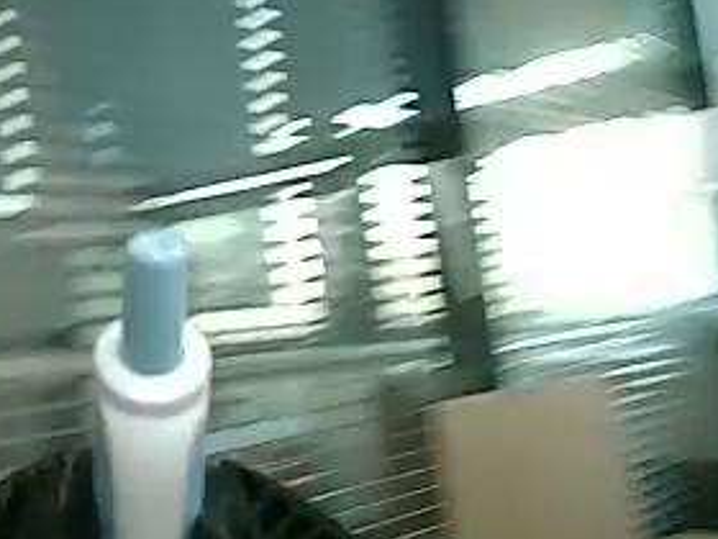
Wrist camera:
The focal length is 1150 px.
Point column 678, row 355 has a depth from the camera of 2.00 meters.
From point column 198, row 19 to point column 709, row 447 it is 1.28 meters.
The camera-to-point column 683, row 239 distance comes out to 2.10 meters.
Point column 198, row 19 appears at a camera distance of 1.14 meters.
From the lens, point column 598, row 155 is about 1.87 meters away.
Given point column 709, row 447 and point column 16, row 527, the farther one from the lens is point column 709, row 447.
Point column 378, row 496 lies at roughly 1.27 meters from the camera.
